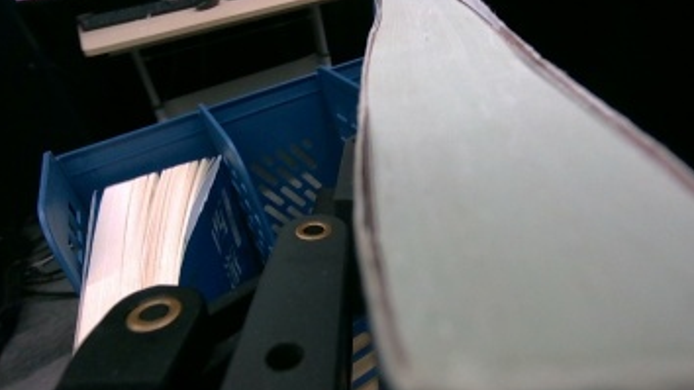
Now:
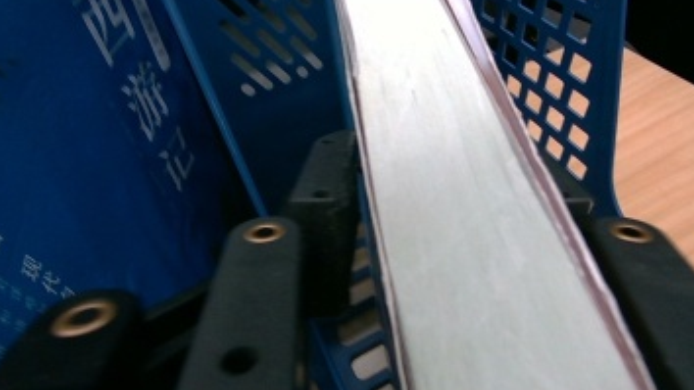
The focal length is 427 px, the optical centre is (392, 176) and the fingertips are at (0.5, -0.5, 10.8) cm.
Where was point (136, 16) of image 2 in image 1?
[229, 222]
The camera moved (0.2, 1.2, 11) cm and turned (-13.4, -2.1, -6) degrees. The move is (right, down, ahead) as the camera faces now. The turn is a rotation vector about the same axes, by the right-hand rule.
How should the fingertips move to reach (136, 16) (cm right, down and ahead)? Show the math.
Match in image 1: (229, 222)
Lens distortion: small
With the camera's turn undone = (229, 222) rotated by (13.4, 2.1, 6) degrees = (247, 105)
Disparity in x = 247 - 136 = 111 px
Pixels from centre = 247 - 392 = -145 px
Depth = (focal length × move right - pixels from centre × move ahead) / disparity = (427 × 0.2 - (-145) × 11) / 111 = (85.4 - (-1595)) / 111 = 1680.4 / 111 = 15.1 cm
Right of the camera = (x - centre x) × depth / focal length = (136 - 392) × 15.1 / 427 = -9.1 cm
Down from the camera = (y - centre y) × depth / focal length = (16 - 176) × 15.1 / 427 = -5.7 cm
Offset = (right, down, depth) - fingertips = (-9.1, -5.7, 15.1) - (0.5, -0.5, 10.8) = (-9.6, -5.2, 4.3) cm
Between the fingers? no
